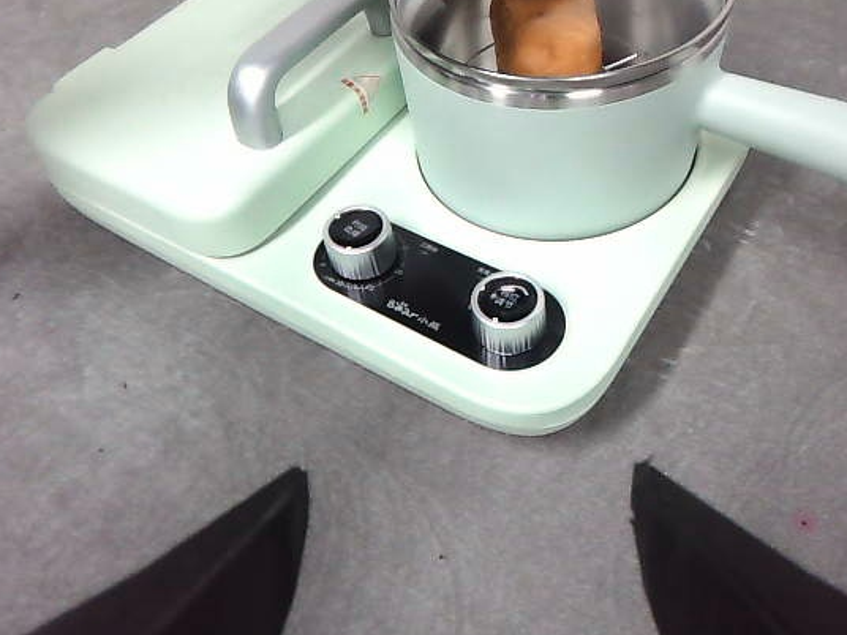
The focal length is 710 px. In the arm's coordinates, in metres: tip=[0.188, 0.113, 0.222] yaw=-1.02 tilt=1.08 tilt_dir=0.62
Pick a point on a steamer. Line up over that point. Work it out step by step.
Steamer: at (557, 154)
Going straight down, the gripper lands: below the image
Gap right in the image ≈ 0.027 m
Gap up in the image ≈ 0.199 m
Image right, in the arm's axes = (cos(yaw), sin(yaw)) = (cos(-1.02), sin(-1.02)) = (0.523, -0.852)
Image up, in the arm's axes = (-sin(yaw), cos(yaw)) = (0.852, 0.523)
Move = gap right * image right + gap up * image up = 0.027 * (0.523, -0.852) + 0.199 * (0.852, 0.523) = (0.184, 0.081) m
New position = tip + move = (0.188, 0.113) + (0.184, 0.081) = (0.372, 0.194) m
Length of the move = sqrt(0.184^2 + 0.081^2) = 0.201 m
Already lined up (within 0.02 m)? 0.201 >= 0.02, so no
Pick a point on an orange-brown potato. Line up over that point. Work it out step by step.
Orange-brown potato: at (547, 26)
Going straight down, the gripper lands: below the image
Gap right in the image ≈ 0.027 m
Gap up in the image ≈ 0.257 m
Image right, in the arm's axes = (cos(yaw), sin(yaw)) = (cos(-1.02), sin(-1.02)) = (0.523, -0.852)
Image up, in the arm's axes = (-sin(yaw), cos(yaw)) = (0.852, 0.523)
Move = gap right * image right + gap up * image up = 0.027 * (0.523, -0.852) + 0.257 * (0.852, 0.523) = (0.233, 0.111) m
New position = tip + move = (0.188, 0.113) + (0.233, 0.111) = (0.421, 0.224) m
Length of the move = sqrt(0.233^2 + 0.111^2) = 0.258 m
Already lined up (within 0.02 m)? 0.258 >= 0.02, so no
